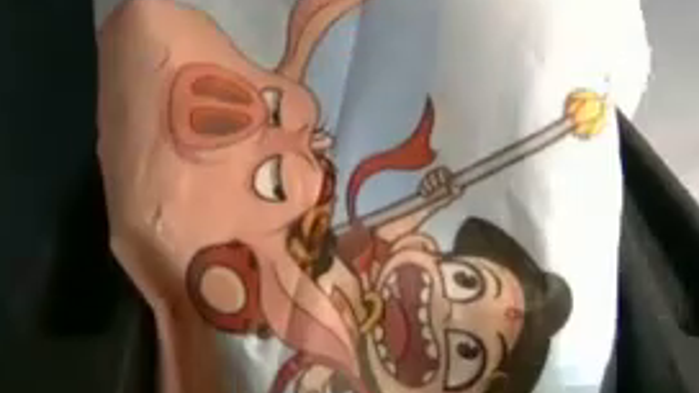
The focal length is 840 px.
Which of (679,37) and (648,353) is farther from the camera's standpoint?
(679,37)

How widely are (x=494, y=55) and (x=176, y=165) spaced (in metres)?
0.032

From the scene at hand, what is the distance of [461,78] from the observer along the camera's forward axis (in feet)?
0.263

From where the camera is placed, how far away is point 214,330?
0.257 feet

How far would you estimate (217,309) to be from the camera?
0.078 m

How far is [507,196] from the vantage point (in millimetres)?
80

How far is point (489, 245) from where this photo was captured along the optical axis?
80mm

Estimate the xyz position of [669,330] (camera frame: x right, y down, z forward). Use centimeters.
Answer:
(2.9, 1.2, 8.2)

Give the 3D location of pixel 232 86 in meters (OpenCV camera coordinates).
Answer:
(-0.012, -0.011, 0.082)

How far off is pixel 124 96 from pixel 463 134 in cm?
3.3

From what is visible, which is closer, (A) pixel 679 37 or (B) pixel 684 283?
(B) pixel 684 283

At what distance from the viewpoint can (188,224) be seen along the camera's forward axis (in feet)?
0.260

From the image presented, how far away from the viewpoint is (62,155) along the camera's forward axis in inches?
8.08

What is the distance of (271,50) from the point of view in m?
0.082

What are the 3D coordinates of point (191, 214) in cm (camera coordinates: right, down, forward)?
(-1.5, 0.2, 7.9)

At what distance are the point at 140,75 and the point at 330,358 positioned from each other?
1.29 inches

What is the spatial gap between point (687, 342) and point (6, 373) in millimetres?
62

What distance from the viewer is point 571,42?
8.2 centimetres

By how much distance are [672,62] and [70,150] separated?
0.462ft

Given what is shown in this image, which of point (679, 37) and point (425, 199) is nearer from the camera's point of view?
point (425, 199)
